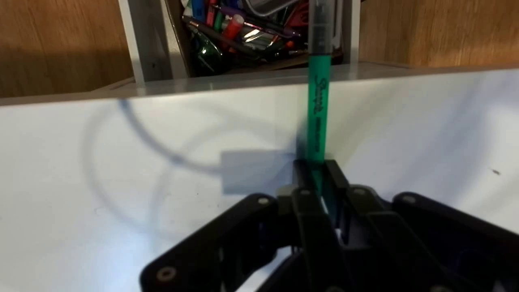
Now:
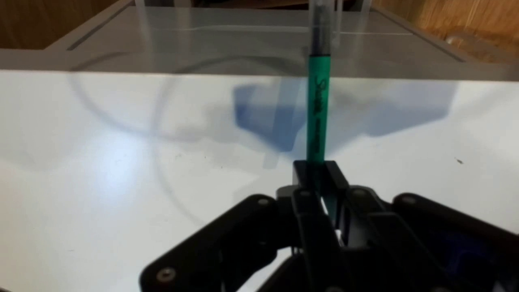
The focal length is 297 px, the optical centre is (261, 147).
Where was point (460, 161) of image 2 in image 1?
[496, 172]
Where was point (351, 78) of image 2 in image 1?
[354, 82]
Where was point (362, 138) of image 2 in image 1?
[378, 152]
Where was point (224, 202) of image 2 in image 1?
hidden
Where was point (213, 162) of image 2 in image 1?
[214, 197]
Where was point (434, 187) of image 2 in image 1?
[475, 209]
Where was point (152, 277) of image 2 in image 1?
on the gripper
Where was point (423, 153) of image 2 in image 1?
[451, 164]
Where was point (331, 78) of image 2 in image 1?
[331, 81]
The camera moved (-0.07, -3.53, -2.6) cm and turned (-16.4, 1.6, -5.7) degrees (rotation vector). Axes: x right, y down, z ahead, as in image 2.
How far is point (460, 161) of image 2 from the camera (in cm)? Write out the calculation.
Same point in image 1: (496, 172)
Lens distortion: small
Without the rotation = (496, 172) rotated by (16.4, -1.6, 5.7) degrees = (485, 109)
Shift in y = 109 - 161 = -52 px
Pixels from centre = 109 - 147 = -38 px
Depth = (focal length × move down - pixels from centre × move ahead) / shift = (297 × (-3.53) - (-38) × (-2.6)) / (-52) = (-1048.41 - 98.8) / (-52) = -1147.21 / (-52) = 22.1 cm
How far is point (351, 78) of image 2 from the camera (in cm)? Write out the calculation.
Same point in image 1: (354, 82)
Lens distortion: small
Without the rotation = (354, 82) rotated by (16.4, -1.6, 5.7) degrees = (366, -4)
Shift in y = -4 - 78 = -82 px
Pixels from centre = -4 - 147 = -151 px
Depth = (focal length × move down - pixels from centre × move ahead) / shift = (297 × (-3.53) - (-151) × (-2.6)) / (-82) = (-1048.41 - 392.6) / (-82) = -1441.01 / (-82) = 17.6 cm
